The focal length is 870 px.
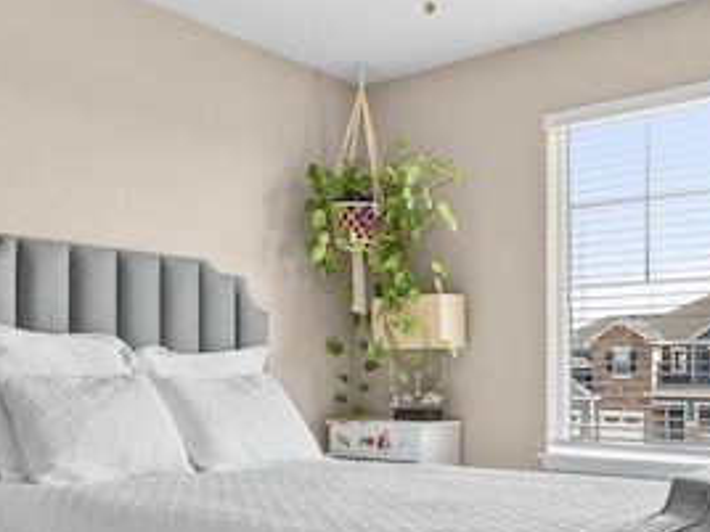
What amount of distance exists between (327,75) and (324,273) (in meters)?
1.06

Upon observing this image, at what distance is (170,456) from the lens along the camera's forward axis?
2.69 m

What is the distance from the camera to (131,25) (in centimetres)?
370

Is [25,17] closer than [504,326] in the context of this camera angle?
Yes

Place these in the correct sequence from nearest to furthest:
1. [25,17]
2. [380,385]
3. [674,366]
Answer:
[25,17] < [674,366] < [380,385]

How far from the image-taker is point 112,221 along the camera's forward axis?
139 inches

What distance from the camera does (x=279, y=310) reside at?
4.34 m

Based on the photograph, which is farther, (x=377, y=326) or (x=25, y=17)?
(x=377, y=326)

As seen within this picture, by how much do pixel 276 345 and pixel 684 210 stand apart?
1.94 m

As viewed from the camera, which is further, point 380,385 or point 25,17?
point 380,385

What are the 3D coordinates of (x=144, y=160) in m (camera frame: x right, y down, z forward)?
(-0.90, -0.44, 3.70)

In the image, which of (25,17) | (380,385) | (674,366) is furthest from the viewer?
(380,385)

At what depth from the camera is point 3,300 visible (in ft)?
9.59

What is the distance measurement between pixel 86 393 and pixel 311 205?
6.38 feet

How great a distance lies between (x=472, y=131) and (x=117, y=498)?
9.68 ft

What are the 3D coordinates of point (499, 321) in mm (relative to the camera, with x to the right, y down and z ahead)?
(699, 287, 4342)

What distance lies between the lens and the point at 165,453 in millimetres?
2678

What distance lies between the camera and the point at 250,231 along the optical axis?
4.21 metres

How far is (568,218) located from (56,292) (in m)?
2.40

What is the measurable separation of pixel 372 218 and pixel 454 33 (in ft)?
3.02

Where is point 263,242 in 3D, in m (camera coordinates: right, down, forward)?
(-0.46, -0.11, 4.28)

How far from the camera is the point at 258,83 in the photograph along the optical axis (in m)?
4.32

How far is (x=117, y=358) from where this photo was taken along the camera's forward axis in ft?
10.0
